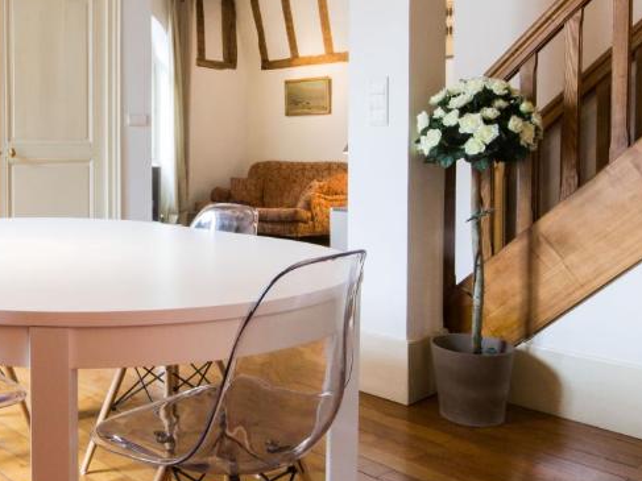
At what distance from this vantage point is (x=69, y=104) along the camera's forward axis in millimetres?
4367

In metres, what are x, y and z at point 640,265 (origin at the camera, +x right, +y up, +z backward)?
(1.14, -0.07, -2.86)

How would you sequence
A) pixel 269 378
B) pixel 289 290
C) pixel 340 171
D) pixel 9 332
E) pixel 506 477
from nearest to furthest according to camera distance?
pixel 9 332, pixel 289 290, pixel 269 378, pixel 506 477, pixel 340 171

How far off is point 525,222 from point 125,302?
2198mm

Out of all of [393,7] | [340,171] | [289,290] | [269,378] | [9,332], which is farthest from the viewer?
[340,171]

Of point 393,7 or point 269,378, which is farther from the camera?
point 393,7

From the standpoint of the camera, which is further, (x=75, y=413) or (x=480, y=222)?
(x=480, y=222)

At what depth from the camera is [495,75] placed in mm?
3110

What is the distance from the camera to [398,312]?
306 centimetres

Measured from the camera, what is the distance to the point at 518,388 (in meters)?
3.16

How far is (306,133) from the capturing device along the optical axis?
8.87m

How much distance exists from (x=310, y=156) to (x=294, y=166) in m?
0.32

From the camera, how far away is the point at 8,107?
403cm

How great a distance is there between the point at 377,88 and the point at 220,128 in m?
6.30

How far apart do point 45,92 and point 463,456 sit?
3.20 m

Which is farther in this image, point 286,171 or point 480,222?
point 286,171

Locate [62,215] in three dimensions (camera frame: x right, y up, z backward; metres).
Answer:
(-1.72, 0.16, -4.50)

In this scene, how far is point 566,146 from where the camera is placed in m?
3.04

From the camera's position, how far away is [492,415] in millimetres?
2897

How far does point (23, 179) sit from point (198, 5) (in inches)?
207

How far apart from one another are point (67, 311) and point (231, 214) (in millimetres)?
1320

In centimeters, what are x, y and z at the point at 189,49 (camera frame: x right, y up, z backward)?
(-162, 235, -835)

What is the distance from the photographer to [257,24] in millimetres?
9096
